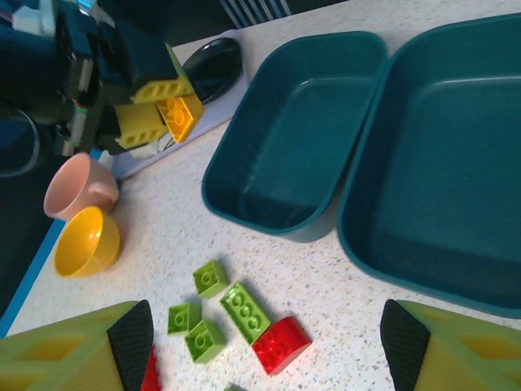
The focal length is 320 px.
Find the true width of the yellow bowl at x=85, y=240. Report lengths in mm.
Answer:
108
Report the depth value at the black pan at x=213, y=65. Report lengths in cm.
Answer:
56.6
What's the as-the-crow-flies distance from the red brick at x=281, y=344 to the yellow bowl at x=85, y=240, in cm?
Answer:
38.2
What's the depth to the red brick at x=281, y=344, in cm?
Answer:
29.5
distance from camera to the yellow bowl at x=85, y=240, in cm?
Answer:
51.5
